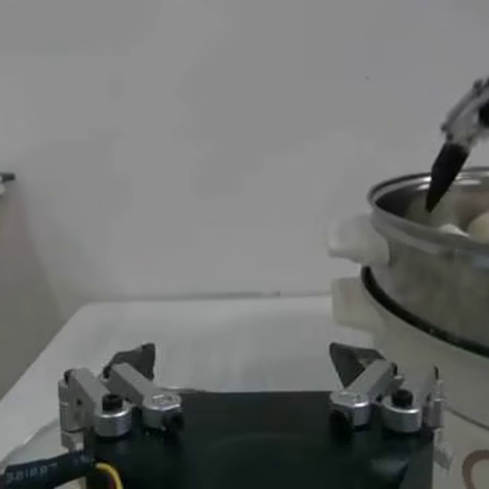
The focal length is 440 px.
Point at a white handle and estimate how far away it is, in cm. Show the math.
Position in the image: (356, 243)
Edges: (327, 239), (384, 239)
Size in the image = 384 - 327 = 57 px
Actual size ≈ 4.4 cm
Depth = focal length × actual size / size in the image = 440 × 4.4 / 57 = 34.0 cm
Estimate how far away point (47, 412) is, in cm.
47.5
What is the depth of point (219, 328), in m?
0.618
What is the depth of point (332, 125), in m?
0.615
